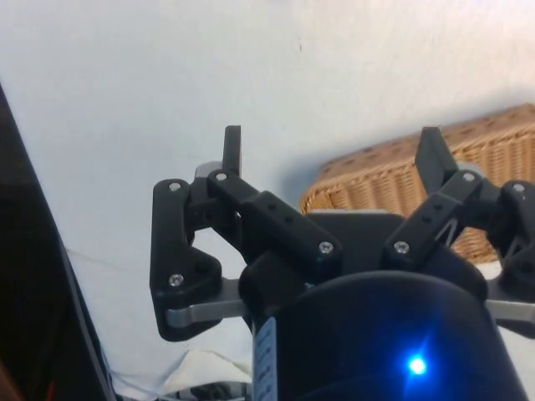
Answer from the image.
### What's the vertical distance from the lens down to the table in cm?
It's 46.5 centimeters up.

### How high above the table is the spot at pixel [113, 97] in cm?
It's 0.0 centimeters up.

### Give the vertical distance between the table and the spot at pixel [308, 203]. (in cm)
It's 7.0 centimeters up.

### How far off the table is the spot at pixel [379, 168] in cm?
Its height is 6.3 centimeters.

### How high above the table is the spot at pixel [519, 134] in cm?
Its height is 6.0 centimeters.

